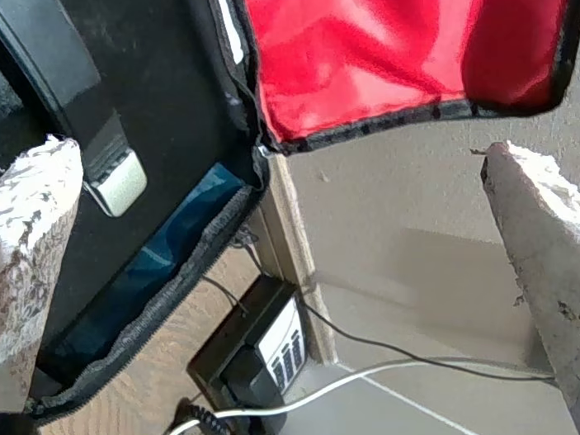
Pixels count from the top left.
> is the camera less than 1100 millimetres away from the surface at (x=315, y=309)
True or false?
true
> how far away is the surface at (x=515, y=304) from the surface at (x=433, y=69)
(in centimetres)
Estimated: 25.5 centimetres.
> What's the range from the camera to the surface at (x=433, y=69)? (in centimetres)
About 31.2 centimetres from the camera.
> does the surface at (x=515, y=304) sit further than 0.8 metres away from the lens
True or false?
false
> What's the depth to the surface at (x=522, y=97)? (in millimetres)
The surface at (x=522, y=97) sits about 309 millimetres away.
